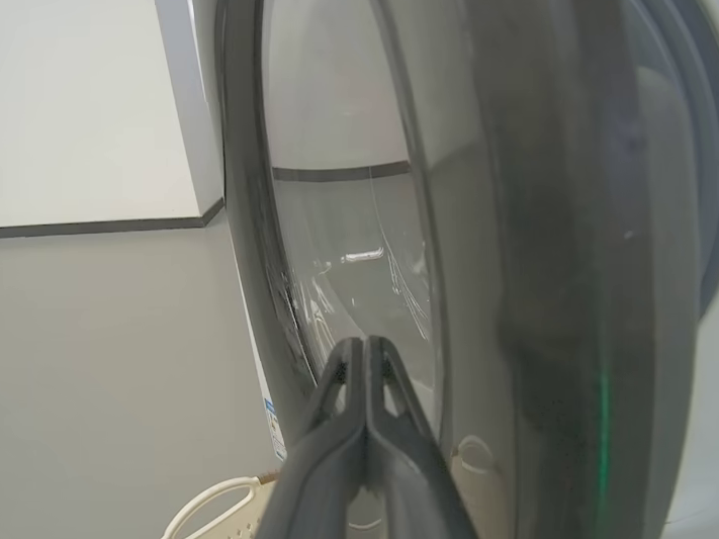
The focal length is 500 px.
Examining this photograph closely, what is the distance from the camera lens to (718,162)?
0.657 ft

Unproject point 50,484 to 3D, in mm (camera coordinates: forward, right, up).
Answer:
(671, -440, -306)

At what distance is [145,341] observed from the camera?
1.00m

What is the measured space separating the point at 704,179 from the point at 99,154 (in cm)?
170.6

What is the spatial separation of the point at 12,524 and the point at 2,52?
1.42 meters

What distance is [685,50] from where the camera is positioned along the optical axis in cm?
19.4

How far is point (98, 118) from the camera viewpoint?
1.51 meters

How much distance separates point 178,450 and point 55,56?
1.36 m

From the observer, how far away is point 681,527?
0.821ft

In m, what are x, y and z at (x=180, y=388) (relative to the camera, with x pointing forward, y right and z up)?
(0.852, -0.318, -0.210)

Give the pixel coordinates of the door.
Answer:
(562, 212)

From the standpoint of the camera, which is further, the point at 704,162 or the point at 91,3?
the point at 91,3

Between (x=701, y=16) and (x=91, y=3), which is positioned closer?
(x=701, y=16)

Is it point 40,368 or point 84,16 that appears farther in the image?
point 84,16

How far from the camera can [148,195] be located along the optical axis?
156.7 centimetres

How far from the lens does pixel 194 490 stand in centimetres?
65.4

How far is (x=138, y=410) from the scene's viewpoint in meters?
0.81

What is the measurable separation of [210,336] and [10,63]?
3.836 feet
